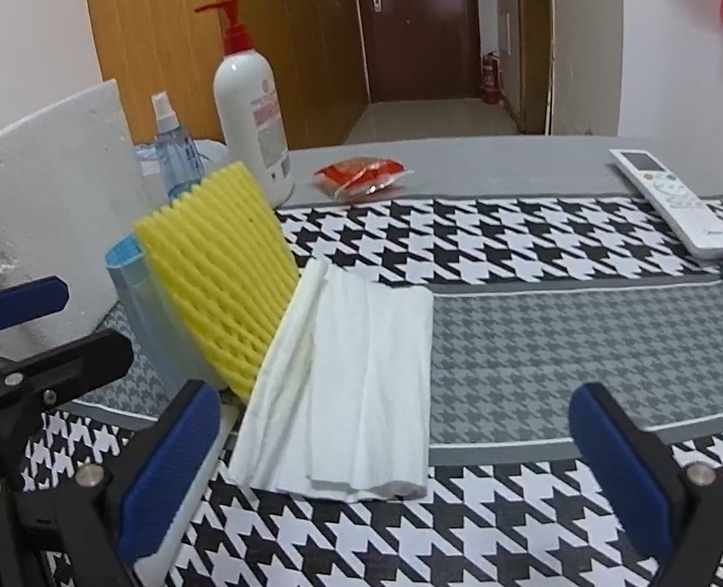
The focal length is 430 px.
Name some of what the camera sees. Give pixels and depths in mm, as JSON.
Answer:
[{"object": "folded white tissue", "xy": [351, 379], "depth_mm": 191}, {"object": "white remote", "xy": [673, 200], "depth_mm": 265}, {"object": "blue spray bottle", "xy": [175, 153], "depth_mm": 389}]

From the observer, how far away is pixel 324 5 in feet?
7.315

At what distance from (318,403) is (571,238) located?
0.712ft

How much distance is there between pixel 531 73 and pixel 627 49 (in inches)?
61.46

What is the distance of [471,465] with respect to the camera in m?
0.165

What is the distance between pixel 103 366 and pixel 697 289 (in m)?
0.324

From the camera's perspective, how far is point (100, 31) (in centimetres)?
117.2

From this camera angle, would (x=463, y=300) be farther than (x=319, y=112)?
No

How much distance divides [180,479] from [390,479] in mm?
88

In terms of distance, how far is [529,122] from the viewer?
2479 millimetres

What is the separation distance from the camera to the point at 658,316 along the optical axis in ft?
0.674

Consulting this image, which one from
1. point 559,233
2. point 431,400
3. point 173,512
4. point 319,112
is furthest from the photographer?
point 319,112

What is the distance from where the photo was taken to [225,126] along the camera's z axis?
332 millimetres

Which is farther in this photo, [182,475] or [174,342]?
[174,342]

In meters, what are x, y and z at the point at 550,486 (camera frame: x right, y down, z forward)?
(0.076, 0.081, 0.149)

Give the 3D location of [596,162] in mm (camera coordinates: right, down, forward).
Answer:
(246, -136, 379)

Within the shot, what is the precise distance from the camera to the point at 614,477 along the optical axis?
2.98 inches

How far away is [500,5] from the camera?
2652mm
